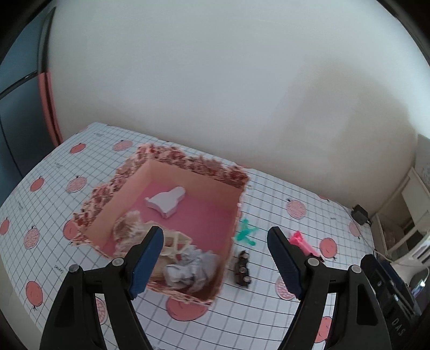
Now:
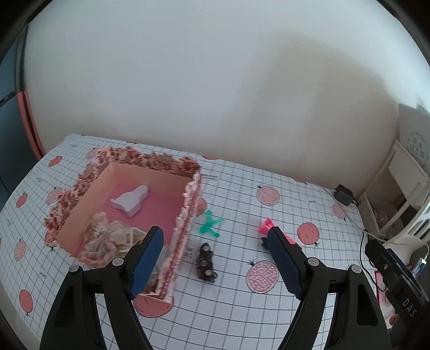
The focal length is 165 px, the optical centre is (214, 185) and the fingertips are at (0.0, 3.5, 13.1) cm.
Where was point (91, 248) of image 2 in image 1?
[123, 248]
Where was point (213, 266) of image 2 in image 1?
[249, 272]
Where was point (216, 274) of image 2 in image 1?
[250, 280]
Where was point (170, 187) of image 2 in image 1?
[210, 192]
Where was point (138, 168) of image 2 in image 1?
[178, 169]
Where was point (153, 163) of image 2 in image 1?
[197, 167]
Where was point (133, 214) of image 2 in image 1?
[169, 216]
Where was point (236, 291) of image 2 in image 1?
[267, 297]
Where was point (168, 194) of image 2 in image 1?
[207, 199]
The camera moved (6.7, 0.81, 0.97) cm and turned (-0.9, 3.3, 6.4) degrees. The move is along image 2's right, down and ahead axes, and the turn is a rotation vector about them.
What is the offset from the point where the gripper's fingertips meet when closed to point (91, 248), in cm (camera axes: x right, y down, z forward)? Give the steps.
Match in image 1: (123, 248)
Lens distortion: too large to triangulate
Estimated depth: about 22.1 cm
Right of the camera: about -22.2 cm
Down from the camera: about 11.5 cm
Offset = (right, down, depth) - fingertips = (-22.2, 11.5, 22.1) - (0.0, 3.5, 13.1) = (-22.2, 8.0, 9.0) cm
Is that point where the fingertips would close? no
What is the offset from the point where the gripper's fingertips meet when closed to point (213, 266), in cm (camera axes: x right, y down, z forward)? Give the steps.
Match in image 1: (249, 272)
Lens distortion: too large to triangulate
Estimated depth: about 27.2 cm
Right of the camera: about -0.2 cm
Down from the camera: about 14.5 cm
Offset = (right, down, depth) - fingertips = (-0.2, 14.5, 27.2) - (0.0, 3.5, 13.1) = (-0.2, 11.0, 14.1) cm
Is that point where the fingertips would close? no
